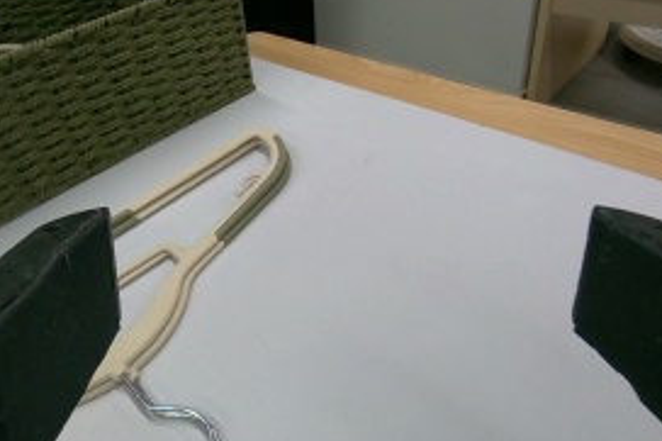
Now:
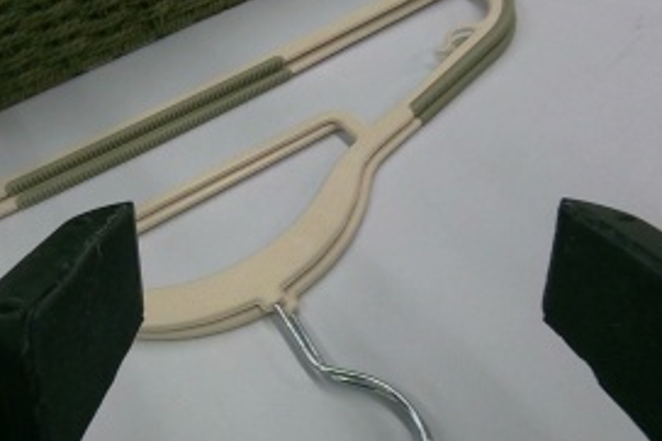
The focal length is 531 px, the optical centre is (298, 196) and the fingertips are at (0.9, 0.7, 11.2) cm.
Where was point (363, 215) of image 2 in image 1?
[183, 311]
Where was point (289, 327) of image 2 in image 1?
[133, 390]
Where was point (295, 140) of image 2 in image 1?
[139, 266]
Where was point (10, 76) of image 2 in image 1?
out of view
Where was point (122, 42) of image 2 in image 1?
[12, 210]
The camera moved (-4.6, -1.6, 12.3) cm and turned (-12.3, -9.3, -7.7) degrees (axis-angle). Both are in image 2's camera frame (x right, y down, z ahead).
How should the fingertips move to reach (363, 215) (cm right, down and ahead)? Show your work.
Match in image 1: (183, 311)
Lens distortion: small
Corrected for the turn = (183, 311) rotated by (12.3, 9.3, 7.7) degrees = (266, 184)
Shift in x = 266 - 363 = -97 px
Pixels from centre = 266 - 298 = -32 px
Depth = (focal length × move right - pixels from centre × move ahead) / shift = (531 × (-4.6) - (-32) × 12.3) / (-97) = (-2442.6 - (-393.6)) / (-97) = -2049 / (-97) = 21.1 cm
Right of the camera = (x - centre x) × depth / focal length = (363 - 298) × 21.1 / 531 = 2.6 cm
Down from the camera = (y - centre y) × depth / focal length = (215 - 196) × 21.1 / 531 = 0.8 cm
Offset = (right, down, depth) - fingertips = (2.6, 0.8, 21.1) - (0.9, 0.7, 11.2) = (1.7, 0.1, 9.9) cm
Between the fingers? no
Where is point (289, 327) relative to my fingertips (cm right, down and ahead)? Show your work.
Match in image 1: (133, 390)
Lens distortion: small
Corrected for the turn = (133, 390) rotated by (12.3, 9.3, 7.7) degrees = (214, 248)
Shift in y = 248 - 327 = -79 px
Pixels from centre = 248 - 196 = 52 px
Depth = (focal length × move down - pixels from centre × move ahead) / shift = (531 × (-1.6) - 52 × 12.3) / (-79) = (-849.6 - 639.6) / (-79) = -1489.2 / (-79) = 18.9 cm
Right of the camera = (x - centre x) × depth / focal length = (289 - 298) × 18.9 / 531 = -0.3 cm
Down from the camera = (y - centre y) × depth / focal length = (327 - 196) × 18.9 / 531 = 4.7 cm
Offset = (right, down, depth) - fingertips = (-0.3, 4.7, 18.9) - (0.9, 0.7, 11.2) = (-1.2, 4.0, 7.7) cm
Between the fingers? no
